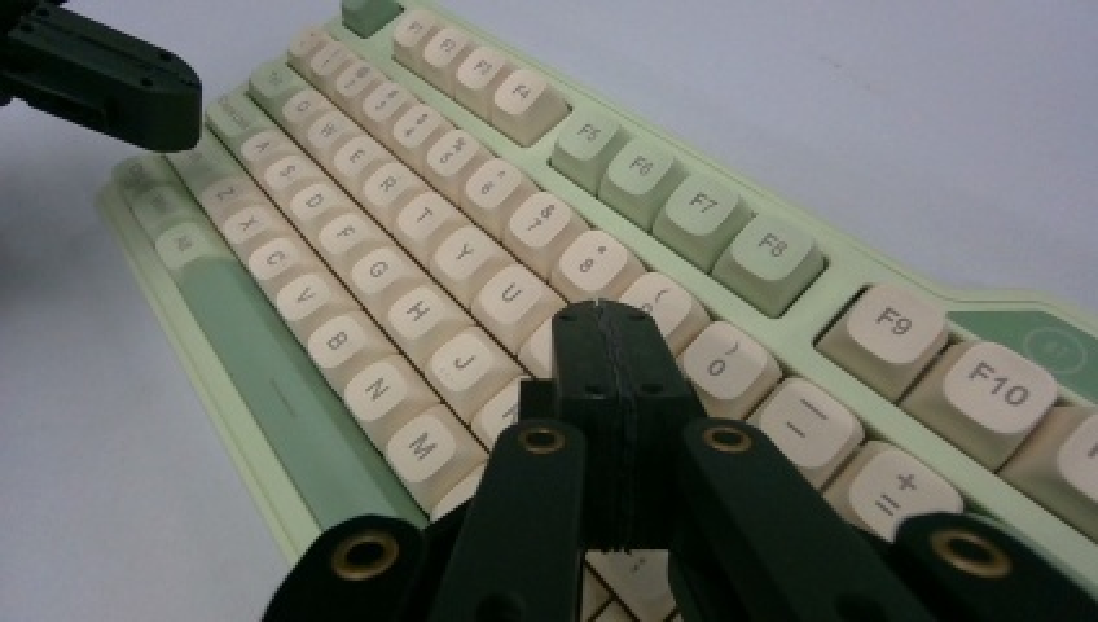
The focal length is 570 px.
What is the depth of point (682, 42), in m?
0.222
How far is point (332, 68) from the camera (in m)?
0.195
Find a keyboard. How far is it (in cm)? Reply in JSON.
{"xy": [418, 195], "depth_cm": 15.9}
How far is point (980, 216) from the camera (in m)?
0.159
